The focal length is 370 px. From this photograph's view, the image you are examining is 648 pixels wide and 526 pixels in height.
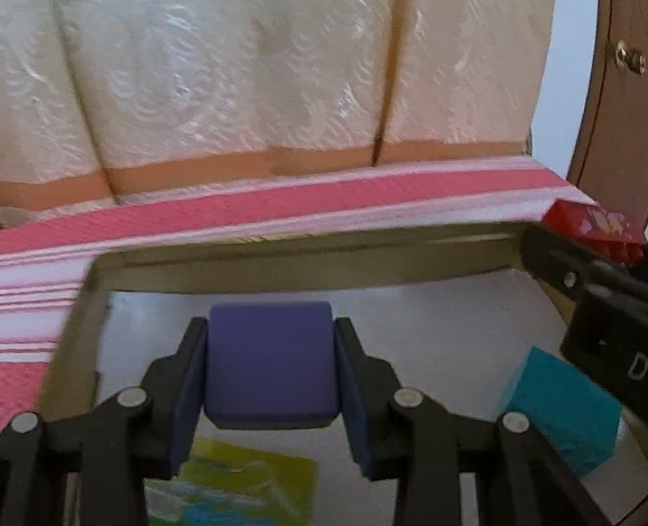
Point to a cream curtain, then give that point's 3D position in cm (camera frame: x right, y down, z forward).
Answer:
(159, 3), at (-11.7, -19.4, 20.5)

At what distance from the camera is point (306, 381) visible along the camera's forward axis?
99 millimetres

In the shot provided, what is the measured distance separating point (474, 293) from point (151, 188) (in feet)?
0.947

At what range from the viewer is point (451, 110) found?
369mm

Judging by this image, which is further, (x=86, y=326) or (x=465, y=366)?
(x=465, y=366)

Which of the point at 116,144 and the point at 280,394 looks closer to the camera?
the point at 280,394

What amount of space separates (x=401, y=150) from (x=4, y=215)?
0.434m

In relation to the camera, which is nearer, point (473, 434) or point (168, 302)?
point (473, 434)

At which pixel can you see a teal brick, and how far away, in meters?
[560,416], 0.129 meters

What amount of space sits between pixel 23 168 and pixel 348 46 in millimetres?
319

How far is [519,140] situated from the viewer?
440 millimetres

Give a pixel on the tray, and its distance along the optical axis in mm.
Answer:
[280,245], 201 mm

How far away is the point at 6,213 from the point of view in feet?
0.891

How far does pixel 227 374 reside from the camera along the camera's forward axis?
0.321ft

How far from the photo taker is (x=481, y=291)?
23.4 centimetres

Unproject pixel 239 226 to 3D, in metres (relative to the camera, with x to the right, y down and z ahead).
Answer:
(-0.068, -0.029, 0.290)

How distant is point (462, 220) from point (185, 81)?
0.881 feet

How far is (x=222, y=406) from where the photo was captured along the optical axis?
0.304 feet

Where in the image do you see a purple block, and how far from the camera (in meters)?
(270, 363), 0.101 meters

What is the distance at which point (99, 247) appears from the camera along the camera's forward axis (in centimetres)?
25.4

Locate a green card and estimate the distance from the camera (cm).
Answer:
(241, 504), 10.6 cm

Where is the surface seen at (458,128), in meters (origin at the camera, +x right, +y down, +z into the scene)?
(0.162, -0.153, 0.392)
